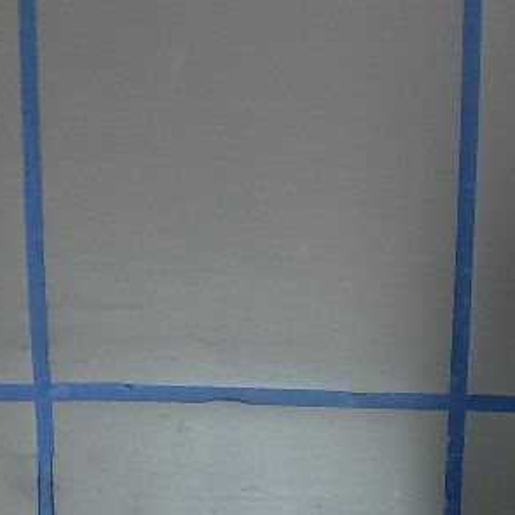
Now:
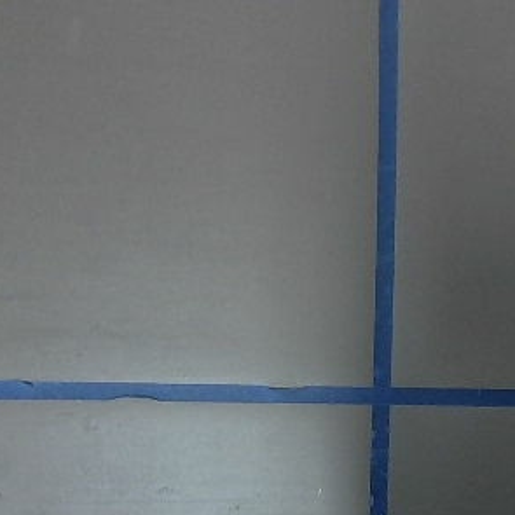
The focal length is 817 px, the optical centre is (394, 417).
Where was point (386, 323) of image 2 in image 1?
[463, 332]
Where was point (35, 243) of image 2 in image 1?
[138, 255]
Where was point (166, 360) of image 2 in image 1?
[255, 365]
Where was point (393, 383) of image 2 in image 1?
[469, 390]
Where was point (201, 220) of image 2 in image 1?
[290, 234]
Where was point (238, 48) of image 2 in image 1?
[328, 72]
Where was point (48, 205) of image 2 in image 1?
[150, 220]
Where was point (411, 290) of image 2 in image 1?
[487, 301]
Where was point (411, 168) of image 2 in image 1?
[489, 184]
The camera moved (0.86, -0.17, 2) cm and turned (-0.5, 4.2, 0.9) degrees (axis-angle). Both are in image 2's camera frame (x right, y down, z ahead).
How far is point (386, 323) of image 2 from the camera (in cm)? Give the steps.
Same point in image 1: (463, 332)
Lens distortion: small
With the camera's turn undone = (463, 332) rotated by (0.5, -4.2, -0.9) degrees = (402, 324)
Shift in x = 402 - 386 = 16 px
Pixels from centre = 402 - 394 = 8 px
Depth = (focal length × move right - pixels from centre × move ahead) / shift = (817 × 0.86 - 8 × 2) / 16 = (702.62 - 16) / 16 = 686.62 / 16 = 42.9 cm
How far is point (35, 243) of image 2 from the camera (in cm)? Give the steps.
Same point in image 1: (138, 255)
Lens distortion: small
With the camera's turn undone = (138, 255) rotated by (0.5, -4.2, -0.9) degrees = (67, 248)
Shift in x = 67 - 35 = 32 px
Pixels from centre = 67 - 394 = -327 px
Depth = (focal length × move right - pixels from centre × move ahead) / shift = (817 × 0.86 - (-327) × 2) / 32 = (702.62 - (-654)) / 32 = 1356.62 / 32 = 42.4 cm
